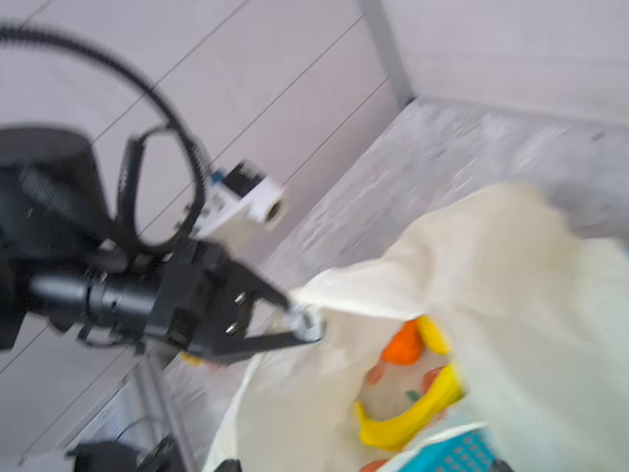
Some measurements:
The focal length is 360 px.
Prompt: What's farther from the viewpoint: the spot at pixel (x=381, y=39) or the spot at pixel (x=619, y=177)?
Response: The spot at pixel (x=381, y=39).

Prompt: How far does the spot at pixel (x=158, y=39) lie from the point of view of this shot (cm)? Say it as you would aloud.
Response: Sixty-one centimetres.

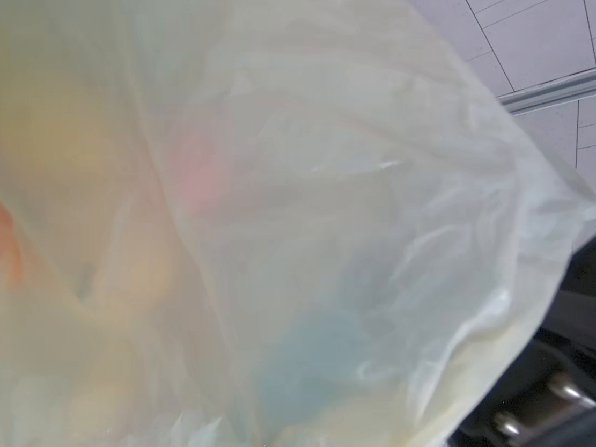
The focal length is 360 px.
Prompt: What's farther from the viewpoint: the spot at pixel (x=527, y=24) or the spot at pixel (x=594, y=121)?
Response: The spot at pixel (x=594, y=121).

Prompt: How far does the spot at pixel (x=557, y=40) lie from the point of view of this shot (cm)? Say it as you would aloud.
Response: Sixty-six centimetres.

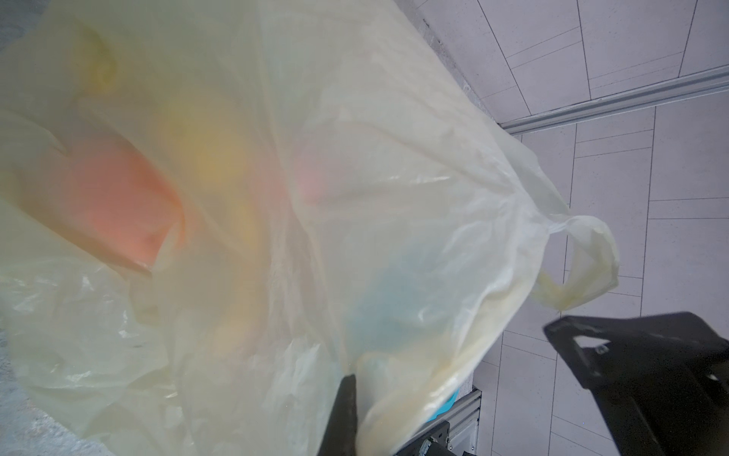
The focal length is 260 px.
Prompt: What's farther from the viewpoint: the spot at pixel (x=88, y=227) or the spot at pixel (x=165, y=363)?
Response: The spot at pixel (x=165, y=363).

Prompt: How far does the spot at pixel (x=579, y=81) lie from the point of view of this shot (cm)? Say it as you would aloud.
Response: Fifty-eight centimetres.

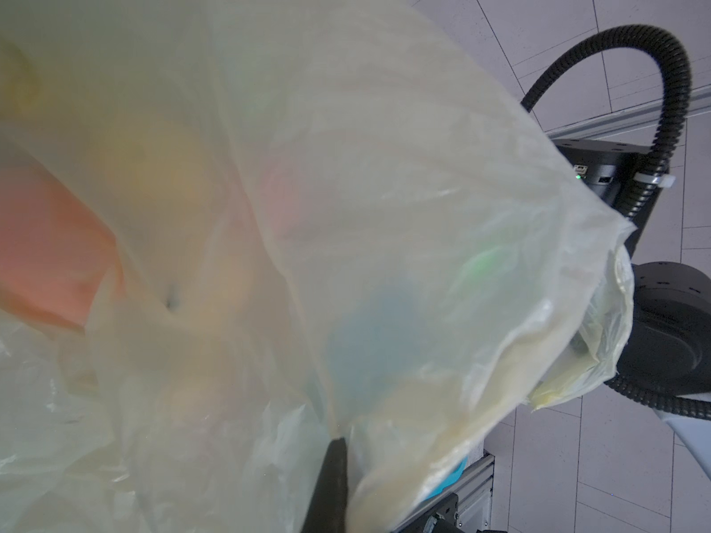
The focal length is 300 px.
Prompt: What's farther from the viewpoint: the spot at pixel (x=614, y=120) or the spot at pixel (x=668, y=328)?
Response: The spot at pixel (x=614, y=120).

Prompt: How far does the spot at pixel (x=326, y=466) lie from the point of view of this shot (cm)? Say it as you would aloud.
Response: Seven centimetres.

